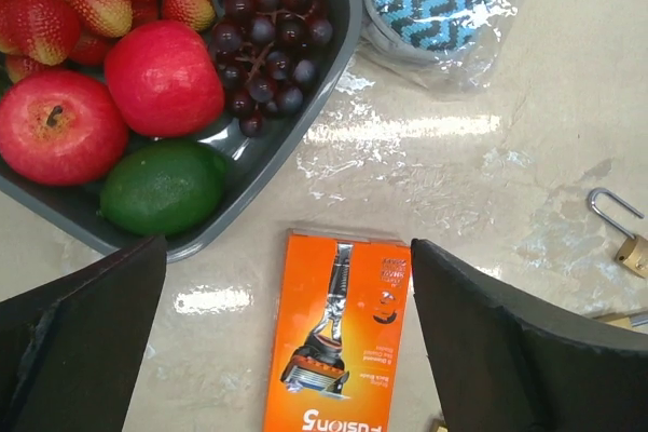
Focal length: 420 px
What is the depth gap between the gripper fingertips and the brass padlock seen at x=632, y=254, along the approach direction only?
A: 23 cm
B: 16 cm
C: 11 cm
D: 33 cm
C: 11 cm
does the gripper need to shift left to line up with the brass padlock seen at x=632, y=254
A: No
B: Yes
A: No
